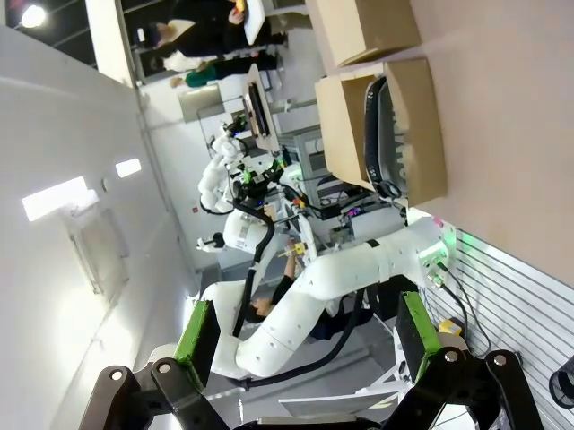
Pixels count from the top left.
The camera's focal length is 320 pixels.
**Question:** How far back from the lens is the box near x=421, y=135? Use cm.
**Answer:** Around 48.0 cm

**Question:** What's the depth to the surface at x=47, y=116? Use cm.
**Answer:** Around 220.6 cm

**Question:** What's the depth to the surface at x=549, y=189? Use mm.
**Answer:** Around 303 mm

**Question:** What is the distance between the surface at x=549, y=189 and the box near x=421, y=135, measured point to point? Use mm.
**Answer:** Around 227 mm

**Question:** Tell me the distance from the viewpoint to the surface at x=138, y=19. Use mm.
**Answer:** Around 4886 mm

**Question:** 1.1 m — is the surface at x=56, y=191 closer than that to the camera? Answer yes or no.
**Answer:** No

